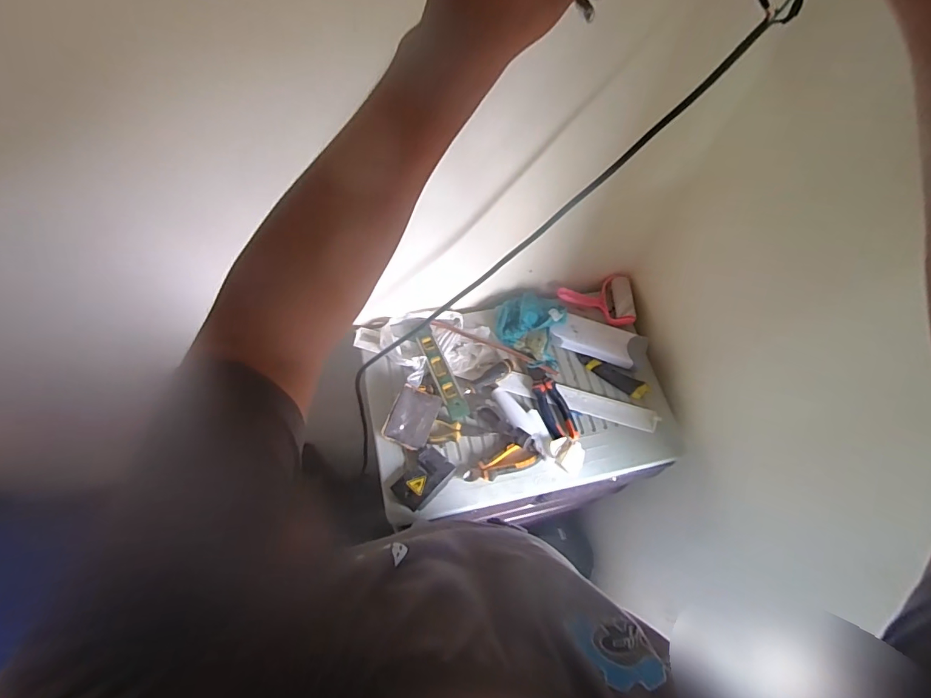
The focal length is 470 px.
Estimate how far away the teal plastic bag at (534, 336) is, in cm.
97.2
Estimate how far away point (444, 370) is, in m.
0.927
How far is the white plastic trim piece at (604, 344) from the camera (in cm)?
95.8
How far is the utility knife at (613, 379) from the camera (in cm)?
96.4
